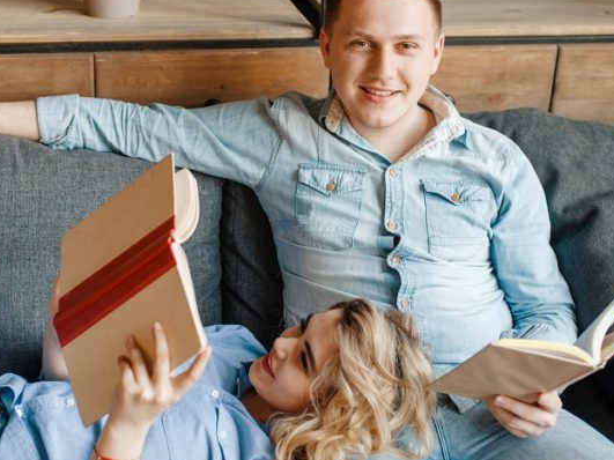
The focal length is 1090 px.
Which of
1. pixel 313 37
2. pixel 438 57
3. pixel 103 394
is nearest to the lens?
pixel 103 394

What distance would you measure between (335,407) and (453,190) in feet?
1.66

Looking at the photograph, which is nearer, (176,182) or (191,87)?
(176,182)

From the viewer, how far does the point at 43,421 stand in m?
1.63

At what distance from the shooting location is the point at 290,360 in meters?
1.67

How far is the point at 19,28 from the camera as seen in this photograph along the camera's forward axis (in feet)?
6.99

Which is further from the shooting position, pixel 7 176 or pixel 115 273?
pixel 7 176

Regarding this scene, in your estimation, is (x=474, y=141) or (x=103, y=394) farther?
(x=474, y=141)

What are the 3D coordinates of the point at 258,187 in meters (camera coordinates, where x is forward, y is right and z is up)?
(1.99, -0.09, 0.08)

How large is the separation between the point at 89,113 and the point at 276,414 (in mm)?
661

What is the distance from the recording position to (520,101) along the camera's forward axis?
93.6 inches

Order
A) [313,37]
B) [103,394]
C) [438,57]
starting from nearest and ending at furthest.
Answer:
1. [103,394]
2. [438,57]
3. [313,37]

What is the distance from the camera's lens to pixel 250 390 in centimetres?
179

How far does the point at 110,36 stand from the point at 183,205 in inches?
32.2

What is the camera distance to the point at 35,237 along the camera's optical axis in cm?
190

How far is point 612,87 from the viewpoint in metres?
2.40

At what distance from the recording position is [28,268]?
1903 millimetres

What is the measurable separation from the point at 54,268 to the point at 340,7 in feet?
2.22

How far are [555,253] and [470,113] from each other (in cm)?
34

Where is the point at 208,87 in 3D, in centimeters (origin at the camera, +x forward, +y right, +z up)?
(220, -20, 29)

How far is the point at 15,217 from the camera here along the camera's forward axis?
189 centimetres

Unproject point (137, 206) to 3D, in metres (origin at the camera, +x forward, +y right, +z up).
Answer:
(1.41, -0.22, 0.03)

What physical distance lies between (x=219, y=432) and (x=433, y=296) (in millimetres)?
459
